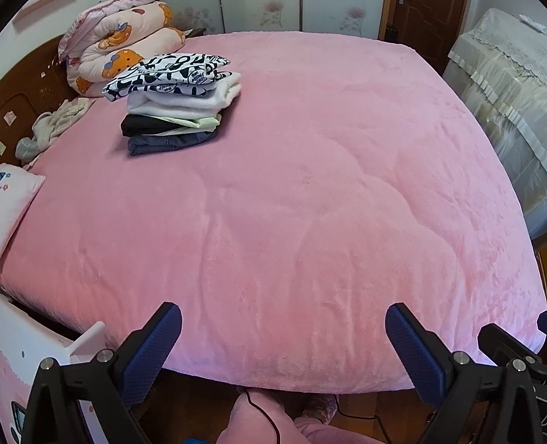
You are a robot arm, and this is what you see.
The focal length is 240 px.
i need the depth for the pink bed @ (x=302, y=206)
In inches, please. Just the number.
18.6
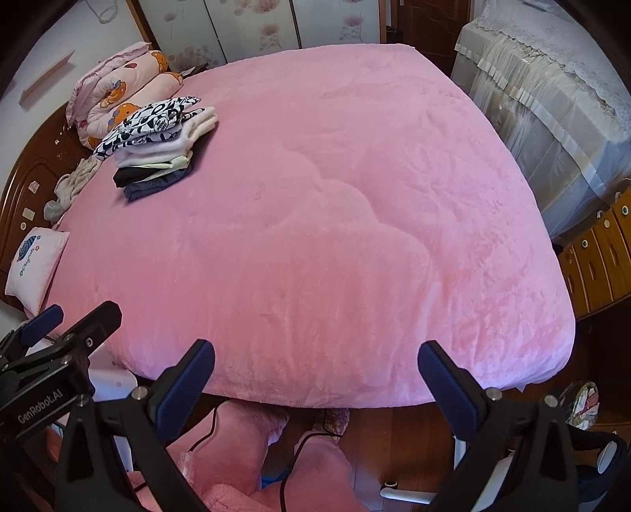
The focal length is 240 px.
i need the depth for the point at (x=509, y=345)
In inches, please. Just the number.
12.2
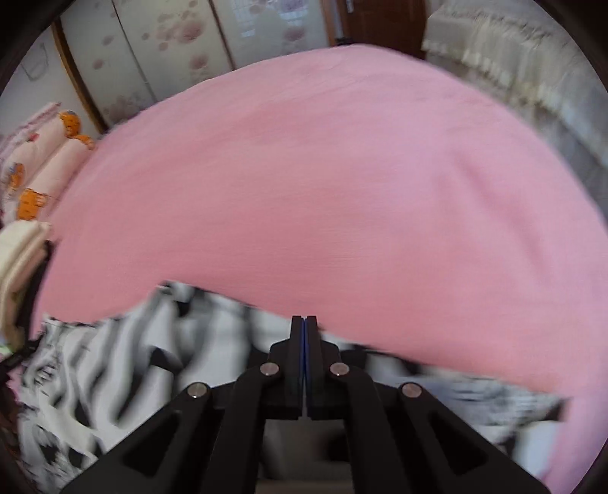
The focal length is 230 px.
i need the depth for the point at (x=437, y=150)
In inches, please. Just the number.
7.6
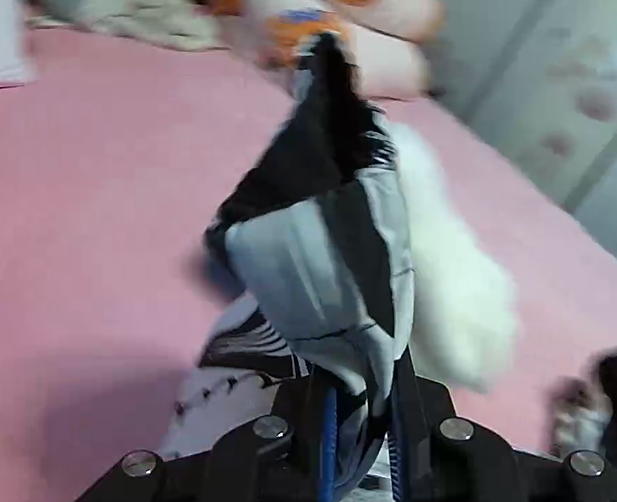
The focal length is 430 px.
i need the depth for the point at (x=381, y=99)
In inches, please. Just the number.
50.4
